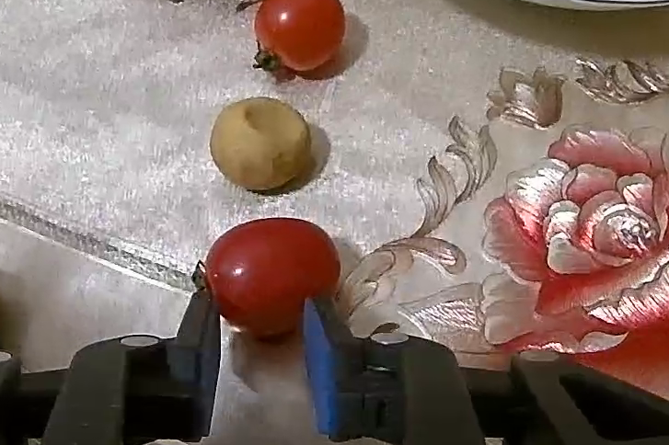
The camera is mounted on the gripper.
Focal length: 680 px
[INFO] gripper opening for the pale tan round fruit located at (262,138) (m): 0.029
[INFO] measured distance the pale tan round fruit located at (262,138) to the small red tomato located at (298,22) (m): 0.044
